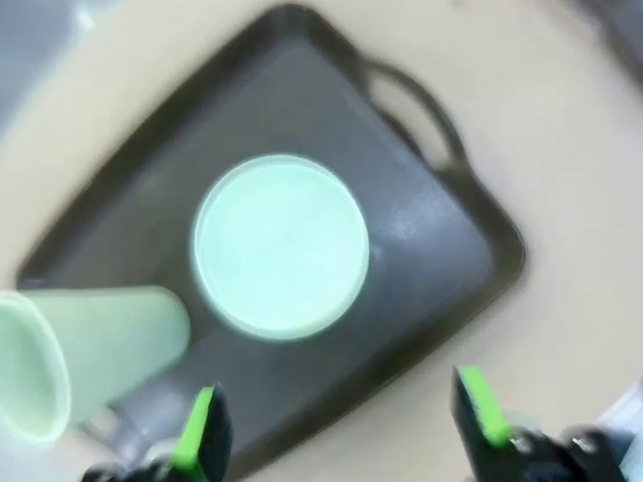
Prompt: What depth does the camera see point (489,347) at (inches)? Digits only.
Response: 11.8

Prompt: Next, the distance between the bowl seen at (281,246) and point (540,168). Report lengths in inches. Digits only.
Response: 7.9

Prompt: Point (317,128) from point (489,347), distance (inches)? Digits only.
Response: 8.4

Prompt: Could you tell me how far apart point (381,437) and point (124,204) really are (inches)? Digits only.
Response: 11.6

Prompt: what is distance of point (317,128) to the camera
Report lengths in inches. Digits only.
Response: 12.3

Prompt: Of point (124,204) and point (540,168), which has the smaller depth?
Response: point (540,168)

